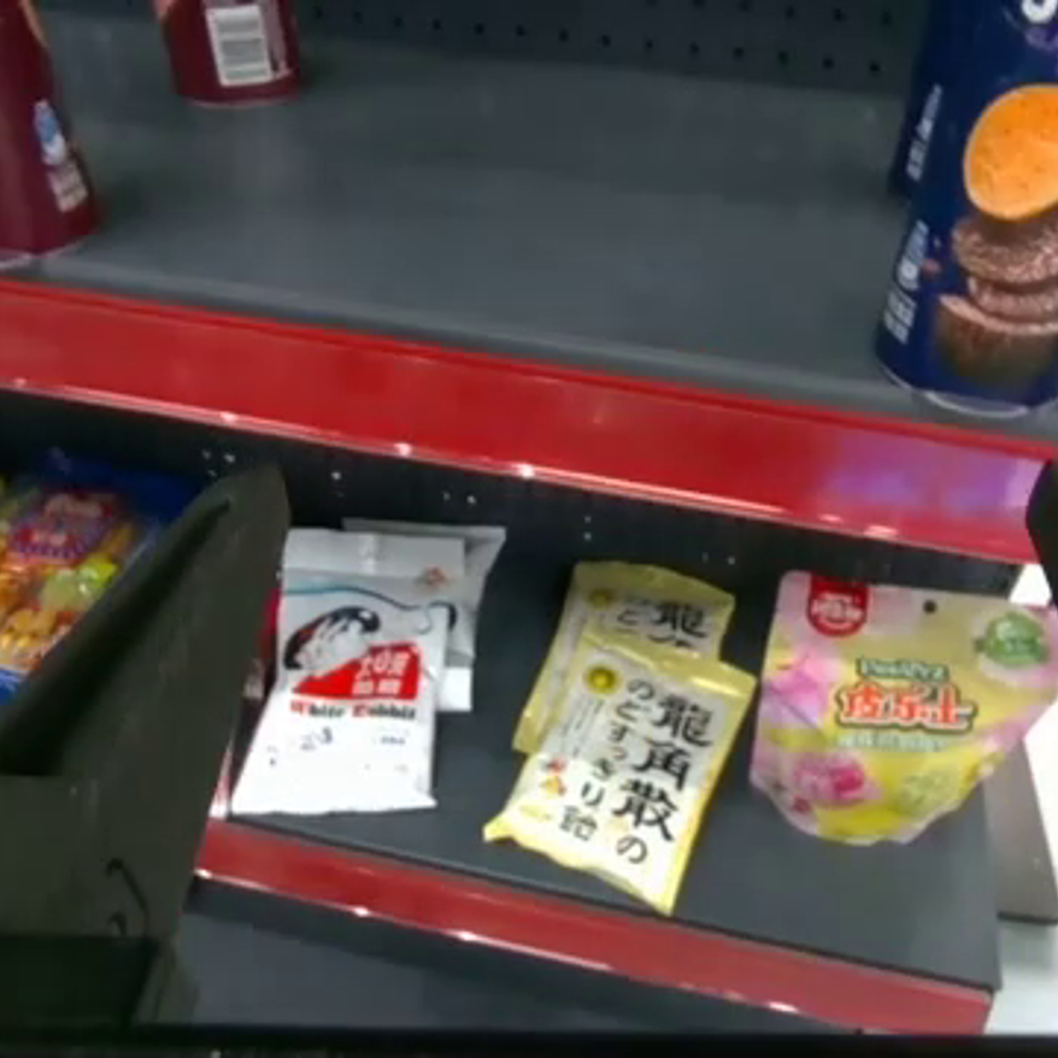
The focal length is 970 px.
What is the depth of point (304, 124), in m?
0.478
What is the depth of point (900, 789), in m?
0.634
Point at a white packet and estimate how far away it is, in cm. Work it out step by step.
Pixel: (336, 759)
Opposite edges: (330, 810), (365, 533)
Size in the image = √((365 - 330)² + (810 - 533)²) = 279 px
True size ≈ 21.1 cm
Distance = focal length × true size / size in the image = 970 × 21.1 / 279 = 73.4 cm
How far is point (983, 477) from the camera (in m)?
0.314
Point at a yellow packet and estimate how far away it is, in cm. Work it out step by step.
Pixel: (618, 780)
Opposite edges: (549, 728), (712, 796)
Size in the image = √((712 - 549)² + (796 - 728)²) = 177 px
True size ≈ 12.4 cm
Distance = focal length × true size / size in the image = 970 × 12.4 / 177 = 68.0 cm
